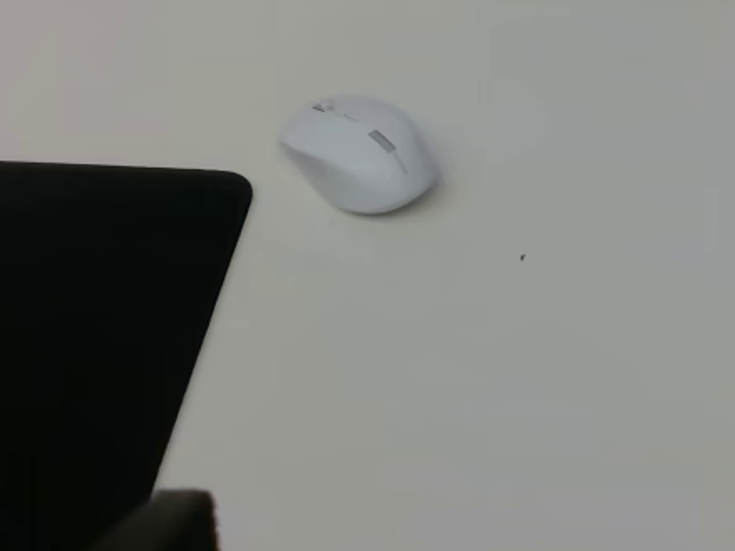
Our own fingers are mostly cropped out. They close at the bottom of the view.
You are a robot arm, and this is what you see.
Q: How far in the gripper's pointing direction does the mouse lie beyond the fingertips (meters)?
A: 0.396
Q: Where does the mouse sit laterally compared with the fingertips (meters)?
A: left: 0.067
